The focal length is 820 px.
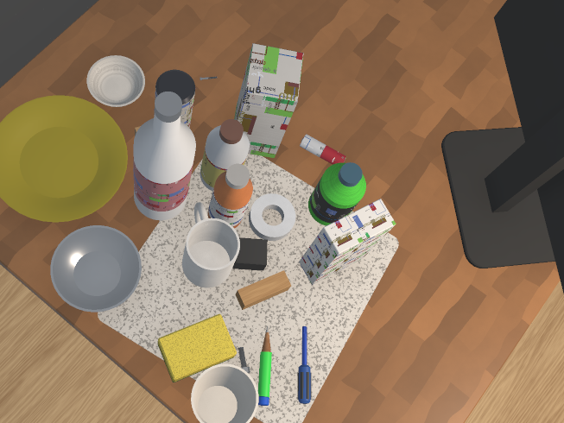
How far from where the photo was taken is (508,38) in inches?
47.59

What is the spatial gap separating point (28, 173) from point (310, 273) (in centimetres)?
42.1

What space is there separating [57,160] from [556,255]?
0.708 meters

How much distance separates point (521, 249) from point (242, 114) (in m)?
0.472

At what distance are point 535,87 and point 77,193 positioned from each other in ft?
2.157

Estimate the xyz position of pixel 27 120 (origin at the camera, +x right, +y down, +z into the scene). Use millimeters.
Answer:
(-364, -130, 1170)

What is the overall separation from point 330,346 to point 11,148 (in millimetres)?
527

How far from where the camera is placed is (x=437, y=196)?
125.5 cm

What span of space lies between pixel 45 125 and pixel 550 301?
1.290m

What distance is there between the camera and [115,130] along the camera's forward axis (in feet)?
3.873

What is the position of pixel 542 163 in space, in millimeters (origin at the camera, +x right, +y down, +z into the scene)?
(345, -63, 1092)

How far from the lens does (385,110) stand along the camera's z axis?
1287mm

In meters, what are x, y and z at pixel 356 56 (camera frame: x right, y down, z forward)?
(0.118, -0.247, 1.310)

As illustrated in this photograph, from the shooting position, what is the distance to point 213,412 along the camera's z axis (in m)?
1.094

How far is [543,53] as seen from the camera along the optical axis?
3.664 ft

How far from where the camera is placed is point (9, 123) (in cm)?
115.9

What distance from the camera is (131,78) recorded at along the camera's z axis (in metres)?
1.225

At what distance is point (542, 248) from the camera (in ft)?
4.086
